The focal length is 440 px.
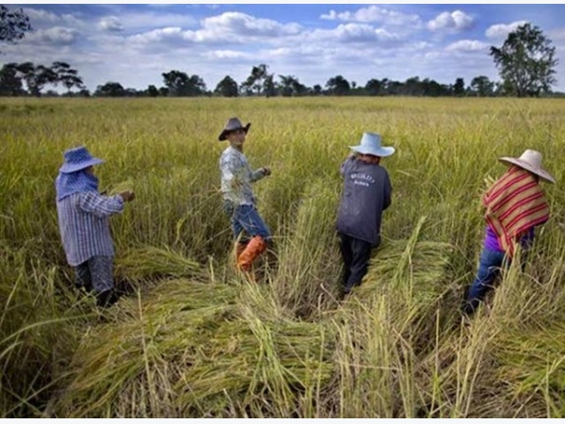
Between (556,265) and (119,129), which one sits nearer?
(556,265)

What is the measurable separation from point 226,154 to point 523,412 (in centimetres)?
241

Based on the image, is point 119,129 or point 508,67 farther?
point 508,67

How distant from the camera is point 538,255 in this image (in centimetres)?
284

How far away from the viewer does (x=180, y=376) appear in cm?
204

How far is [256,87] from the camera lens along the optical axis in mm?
51188

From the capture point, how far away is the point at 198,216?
3785mm

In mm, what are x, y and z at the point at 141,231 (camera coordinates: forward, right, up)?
(3586, -1136, -156)

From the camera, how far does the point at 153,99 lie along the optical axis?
33031 millimetres

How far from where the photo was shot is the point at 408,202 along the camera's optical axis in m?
3.68

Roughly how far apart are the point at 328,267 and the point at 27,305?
6.16 ft

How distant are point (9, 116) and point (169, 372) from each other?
13.4 m

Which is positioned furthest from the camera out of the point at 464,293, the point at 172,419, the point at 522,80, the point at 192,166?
the point at 522,80

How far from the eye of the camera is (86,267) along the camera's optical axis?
291 centimetres

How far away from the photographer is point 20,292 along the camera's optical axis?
2.05 metres

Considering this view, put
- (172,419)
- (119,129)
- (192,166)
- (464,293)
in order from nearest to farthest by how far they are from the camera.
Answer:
1. (172,419)
2. (464,293)
3. (192,166)
4. (119,129)

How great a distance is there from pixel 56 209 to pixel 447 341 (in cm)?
307

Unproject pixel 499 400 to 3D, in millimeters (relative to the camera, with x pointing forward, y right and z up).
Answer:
(1970, 962, -837)

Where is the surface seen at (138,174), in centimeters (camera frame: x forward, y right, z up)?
(427, -138, 36)

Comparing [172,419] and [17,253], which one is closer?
[172,419]

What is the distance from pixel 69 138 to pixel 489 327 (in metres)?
5.41

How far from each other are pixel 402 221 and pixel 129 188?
2.26 m

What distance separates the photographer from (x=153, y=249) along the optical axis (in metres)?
3.30
